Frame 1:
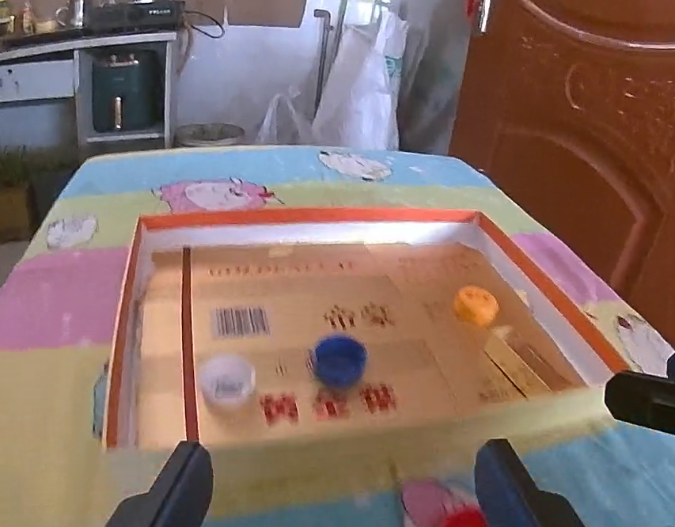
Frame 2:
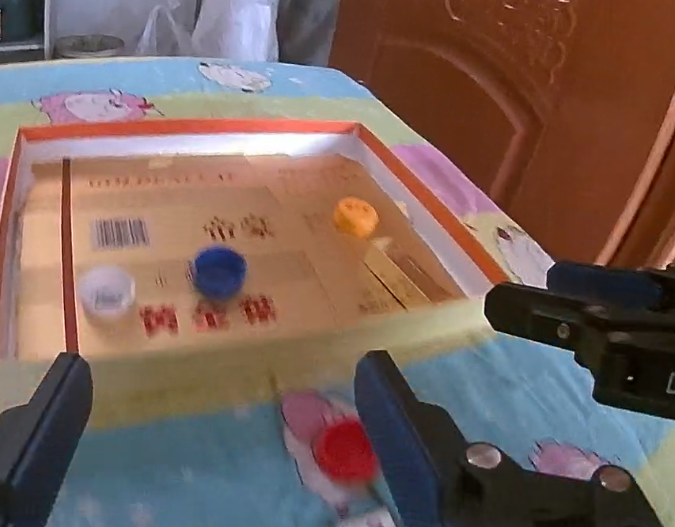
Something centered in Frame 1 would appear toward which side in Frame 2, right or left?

left

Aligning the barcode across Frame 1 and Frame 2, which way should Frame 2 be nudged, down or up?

down

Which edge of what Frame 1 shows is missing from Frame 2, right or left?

left

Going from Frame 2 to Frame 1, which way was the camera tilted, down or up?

up

